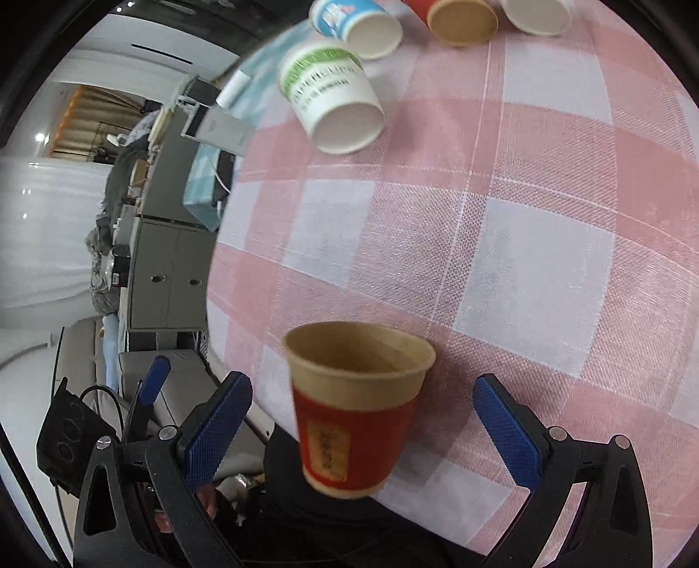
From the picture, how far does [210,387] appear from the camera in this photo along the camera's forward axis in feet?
3.67

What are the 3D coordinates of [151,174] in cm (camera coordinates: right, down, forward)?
(-75.6, -45.5, 65.9)

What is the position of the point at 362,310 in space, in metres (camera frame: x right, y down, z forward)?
(0.001, 0.007, 0.176)

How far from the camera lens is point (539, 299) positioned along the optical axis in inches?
4.50

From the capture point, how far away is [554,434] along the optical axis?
6.3 centimetres

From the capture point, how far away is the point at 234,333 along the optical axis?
0.27m

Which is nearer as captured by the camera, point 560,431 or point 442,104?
point 560,431

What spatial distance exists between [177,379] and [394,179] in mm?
1361

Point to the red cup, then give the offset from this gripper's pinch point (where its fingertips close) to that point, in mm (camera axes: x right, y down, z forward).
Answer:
(356, 420), offset (-3, 13, -27)

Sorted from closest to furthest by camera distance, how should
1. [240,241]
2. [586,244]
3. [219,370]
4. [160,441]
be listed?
1. [160,441]
2. [586,244]
3. [240,241]
4. [219,370]

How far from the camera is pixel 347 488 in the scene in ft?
0.38

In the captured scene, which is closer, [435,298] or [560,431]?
[560,431]

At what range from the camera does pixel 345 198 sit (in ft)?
0.62

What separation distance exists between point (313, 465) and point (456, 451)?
83 millimetres

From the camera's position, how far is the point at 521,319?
120 millimetres

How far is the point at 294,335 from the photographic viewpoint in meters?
0.14

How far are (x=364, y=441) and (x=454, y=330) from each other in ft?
0.25

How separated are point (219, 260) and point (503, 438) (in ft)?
1.11
